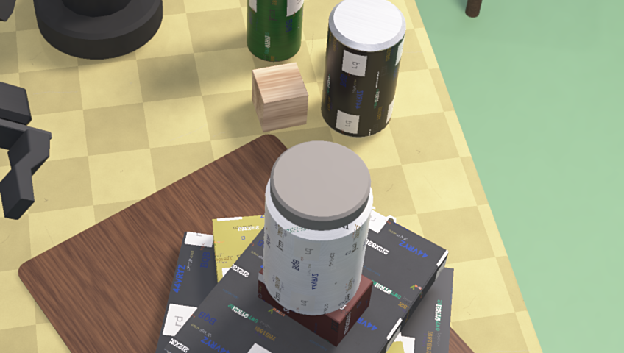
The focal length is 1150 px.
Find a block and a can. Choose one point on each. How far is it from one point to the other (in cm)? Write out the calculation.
Block: at (279, 97), depth ≈ 102.0 cm
Can: at (361, 66), depth ≈ 97.0 cm
Offset in the image plane ≈ 7.4 cm
Depth offset = 102.0 − 97.0 = 5.0 cm
Total distance = √(offset in the image plane² + depth offset²) = √(7.4² + 5.0²) = 8.9 cm
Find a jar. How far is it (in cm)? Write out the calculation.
Location: (316, 226)
Edges: (264, 226), (368, 229)
Apparent size = √((368 − 264)² + (229 − 226)²) = 104 px
Physical size ≈ 7.0 cm
Depth = focal length × physical size ÷ apparent size = 1150 × 7.0 ÷ 104 = 77.4 cm
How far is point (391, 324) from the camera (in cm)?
86.7
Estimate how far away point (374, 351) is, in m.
0.852
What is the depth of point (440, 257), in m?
0.906
